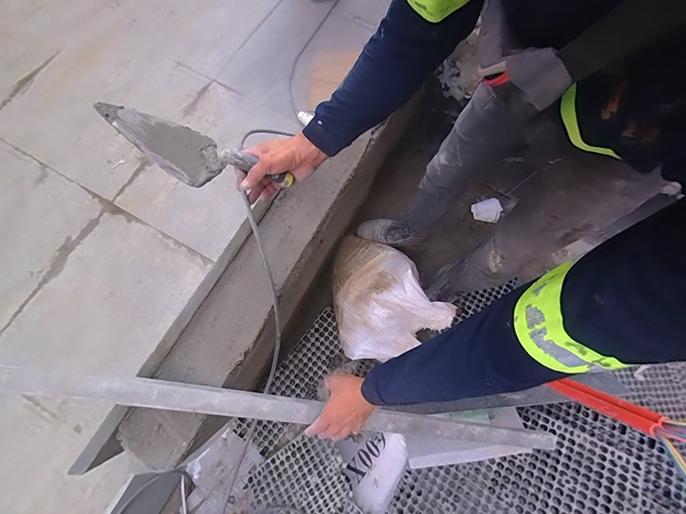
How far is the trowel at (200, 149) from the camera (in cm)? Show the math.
Endpoints: (95, 102), (286, 186)
Actual span ≈ 36.5 cm
Apparent span = √((286 − 95)² + (186 − 102)²) = 209 px
Focal length ≈ 310 px
Distance from the camera = focal length × actual span / apparent span = 310 × 36.5 / 209 = 54.1 cm
